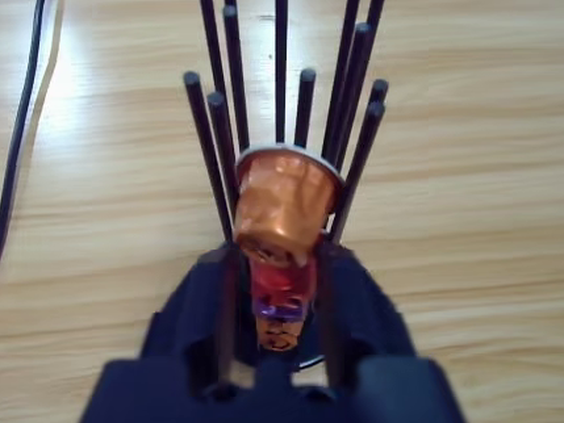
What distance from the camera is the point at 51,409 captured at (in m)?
0.226

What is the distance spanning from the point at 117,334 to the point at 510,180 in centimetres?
32.3

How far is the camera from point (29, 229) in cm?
28.8

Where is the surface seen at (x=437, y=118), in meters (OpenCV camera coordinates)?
(0.134, -0.079, 0.356)

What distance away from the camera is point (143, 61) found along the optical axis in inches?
14.80

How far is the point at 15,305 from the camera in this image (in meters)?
0.259

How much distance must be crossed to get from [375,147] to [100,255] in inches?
9.20

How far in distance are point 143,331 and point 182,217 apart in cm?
9.0

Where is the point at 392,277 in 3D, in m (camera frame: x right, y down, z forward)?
(0.080, 0.048, 0.281)

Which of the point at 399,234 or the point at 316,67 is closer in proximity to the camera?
the point at 399,234

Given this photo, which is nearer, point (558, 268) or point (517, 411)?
point (517, 411)

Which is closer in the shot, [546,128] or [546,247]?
[546,247]

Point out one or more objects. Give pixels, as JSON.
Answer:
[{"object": "orange capsule", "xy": [283, 212]}, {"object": "capsule rack", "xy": [282, 66]}]

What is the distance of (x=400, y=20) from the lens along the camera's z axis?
1.364 ft

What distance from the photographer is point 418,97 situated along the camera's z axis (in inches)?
14.45

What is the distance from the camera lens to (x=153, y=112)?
347 mm

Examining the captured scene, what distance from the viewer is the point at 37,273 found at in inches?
10.67

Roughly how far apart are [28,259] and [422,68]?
37.0 cm
